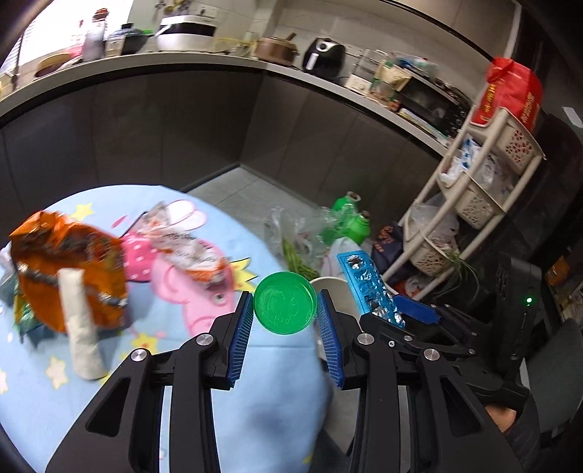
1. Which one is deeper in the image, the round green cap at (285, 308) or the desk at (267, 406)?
desk
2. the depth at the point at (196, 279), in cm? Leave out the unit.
25.0
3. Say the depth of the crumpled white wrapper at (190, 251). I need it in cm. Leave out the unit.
25.4
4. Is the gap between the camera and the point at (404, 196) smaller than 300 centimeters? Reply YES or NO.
YES
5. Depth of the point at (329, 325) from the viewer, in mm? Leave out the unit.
91
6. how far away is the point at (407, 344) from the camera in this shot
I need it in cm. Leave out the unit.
13.6
